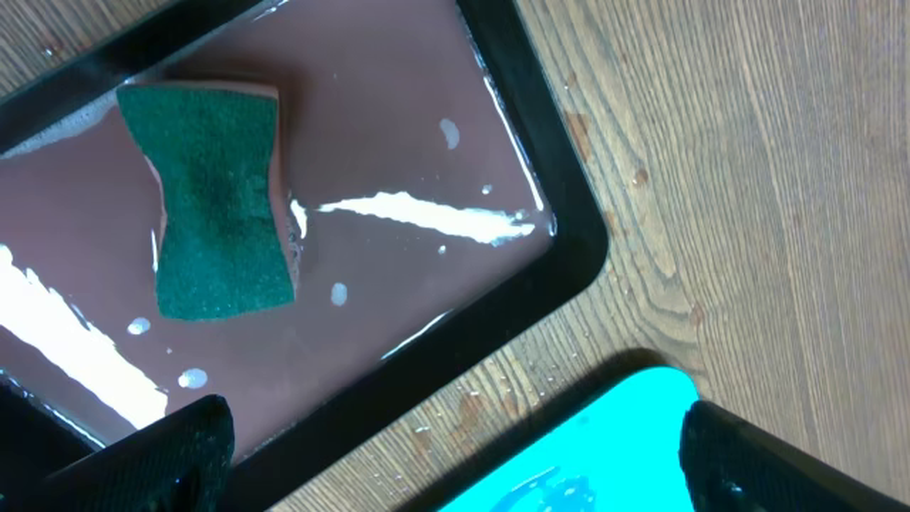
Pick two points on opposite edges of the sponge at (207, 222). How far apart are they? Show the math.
Real span ≈ 9.1 cm
Edges: (196, 86), (216, 319)
Apparent span = √((216 - 196)² + (319 - 86)²) = 234 px
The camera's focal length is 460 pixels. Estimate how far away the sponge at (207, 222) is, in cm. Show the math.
Distance = focal length × real span / apparent span = 460 × 9.1 / 234 = 17.9 cm
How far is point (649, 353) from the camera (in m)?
0.322
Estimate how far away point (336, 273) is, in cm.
22.7
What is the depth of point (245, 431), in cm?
24.0
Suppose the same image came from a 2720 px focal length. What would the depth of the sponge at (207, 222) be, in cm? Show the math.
Distance = focal length × real span / apparent span = 2720 × 9.1 / 234 = 105.8 cm
